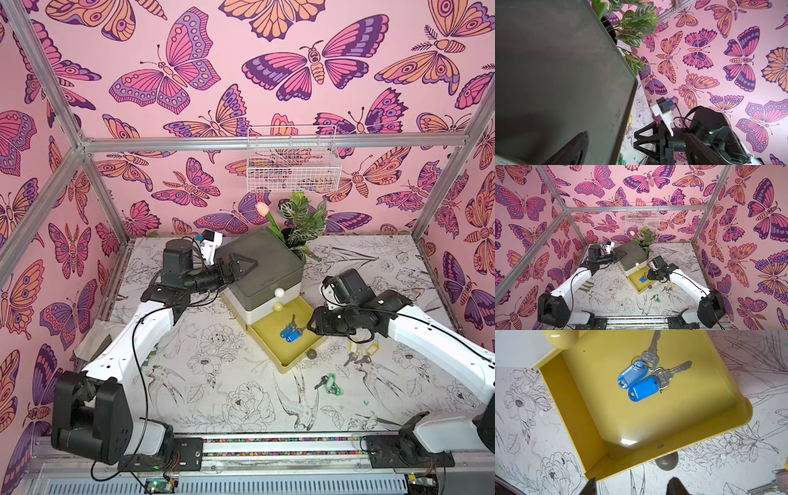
What's the distance from the claw tips to the yellow drawer at [656, 425]?
(A) 27.5 centimetres (B) 13.6 centimetres (C) 55.5 centimetres
B
